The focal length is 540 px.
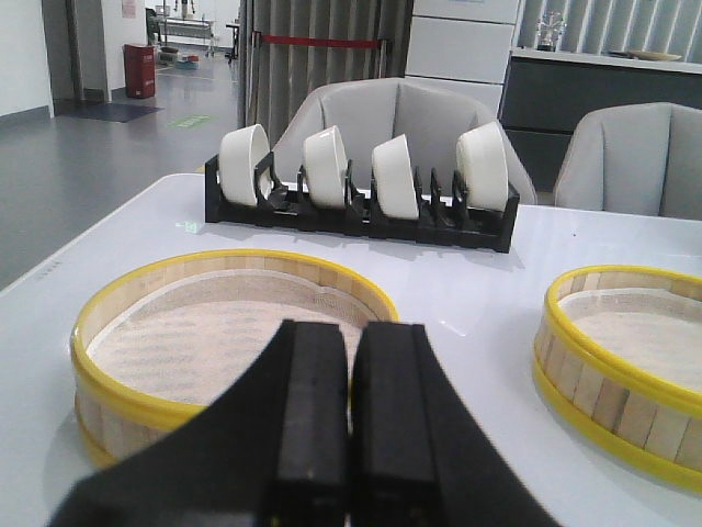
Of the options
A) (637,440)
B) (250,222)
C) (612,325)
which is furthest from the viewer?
(250,222)

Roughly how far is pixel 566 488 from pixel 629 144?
0.886m

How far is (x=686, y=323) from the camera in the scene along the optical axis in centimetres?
50.0

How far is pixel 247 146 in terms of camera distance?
2.267ft

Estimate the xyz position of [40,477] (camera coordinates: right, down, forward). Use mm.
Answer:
(-182, 139, 316)

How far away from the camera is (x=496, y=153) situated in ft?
2.203

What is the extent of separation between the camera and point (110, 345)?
1.275 ft

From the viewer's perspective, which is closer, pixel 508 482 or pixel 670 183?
pixel 508 482

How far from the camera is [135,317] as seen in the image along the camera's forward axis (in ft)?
1.380

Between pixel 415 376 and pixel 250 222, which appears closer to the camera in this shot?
pixel 415 376

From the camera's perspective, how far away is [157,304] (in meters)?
0.439

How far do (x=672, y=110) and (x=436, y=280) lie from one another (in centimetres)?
78.7

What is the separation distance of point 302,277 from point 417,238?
0.860ft

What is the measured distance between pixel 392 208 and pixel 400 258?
75 millimetres

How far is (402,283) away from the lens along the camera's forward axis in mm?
598

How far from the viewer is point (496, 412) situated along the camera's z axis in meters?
0.406

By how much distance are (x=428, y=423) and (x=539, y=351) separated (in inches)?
15.59

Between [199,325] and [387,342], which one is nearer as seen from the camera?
[387,342]

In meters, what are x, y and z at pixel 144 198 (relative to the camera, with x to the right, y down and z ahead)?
(-0.299, -0.059, 0.777)

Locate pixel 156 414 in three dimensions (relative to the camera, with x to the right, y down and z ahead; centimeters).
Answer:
(-10.2, 9.2, 28.4)

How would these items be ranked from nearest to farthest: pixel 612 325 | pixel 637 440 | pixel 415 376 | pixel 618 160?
pixel 415 376 → pixel 637 440 → pixel 612 325 → pixel 618 160

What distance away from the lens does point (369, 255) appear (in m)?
0.663

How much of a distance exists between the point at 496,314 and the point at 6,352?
43.5 cm
